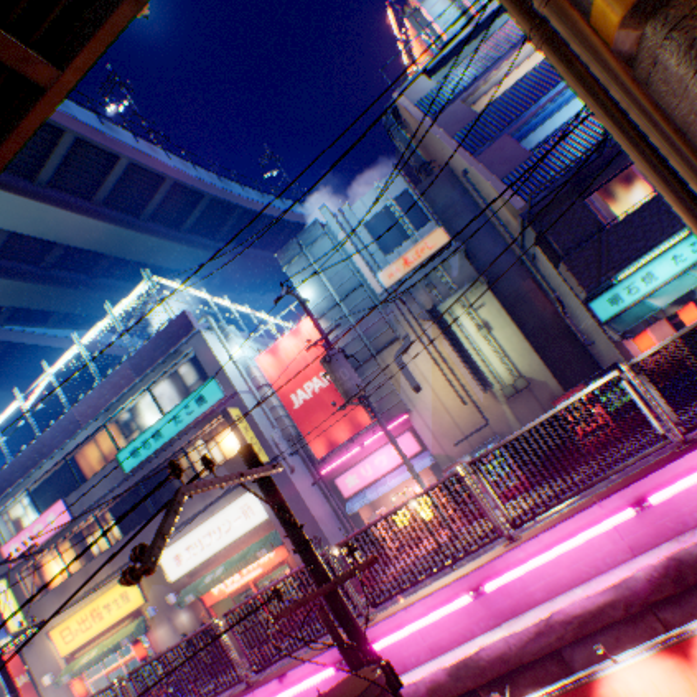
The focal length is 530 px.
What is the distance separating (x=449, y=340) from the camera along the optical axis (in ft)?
59.8

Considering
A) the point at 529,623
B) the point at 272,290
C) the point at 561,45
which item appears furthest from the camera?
the point at 272,290

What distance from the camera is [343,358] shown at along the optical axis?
17178 millimetres

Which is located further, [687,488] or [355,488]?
[355,488]

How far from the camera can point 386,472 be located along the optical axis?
20387 millimetres

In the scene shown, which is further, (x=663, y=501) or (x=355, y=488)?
(x=355, y=488)

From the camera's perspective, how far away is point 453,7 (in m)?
25.6

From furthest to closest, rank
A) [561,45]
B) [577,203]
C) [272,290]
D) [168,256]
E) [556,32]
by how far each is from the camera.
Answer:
[272,290] → [168,256] → [577,203] → [561,45] → [556,32]

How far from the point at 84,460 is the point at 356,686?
2185 centimetres

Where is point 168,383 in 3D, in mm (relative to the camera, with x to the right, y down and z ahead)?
(-7631, 1553, 21905)

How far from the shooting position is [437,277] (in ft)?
66.4

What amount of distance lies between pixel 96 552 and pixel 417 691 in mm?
20447

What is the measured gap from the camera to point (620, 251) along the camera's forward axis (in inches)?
622

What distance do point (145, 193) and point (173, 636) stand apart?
81.5 feet

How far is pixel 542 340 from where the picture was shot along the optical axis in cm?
2131

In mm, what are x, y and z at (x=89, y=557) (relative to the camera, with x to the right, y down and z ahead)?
(-11763, 9507, 22291)

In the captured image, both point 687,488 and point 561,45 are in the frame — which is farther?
point 687,488

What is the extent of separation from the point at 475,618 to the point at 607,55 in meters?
6.54

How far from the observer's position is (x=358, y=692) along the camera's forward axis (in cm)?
453

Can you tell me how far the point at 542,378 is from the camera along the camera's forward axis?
18736 millimetres

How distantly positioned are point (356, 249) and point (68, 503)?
16580 mm

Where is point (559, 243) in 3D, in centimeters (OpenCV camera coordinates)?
(616, -297, 1643)

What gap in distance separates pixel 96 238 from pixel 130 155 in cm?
488
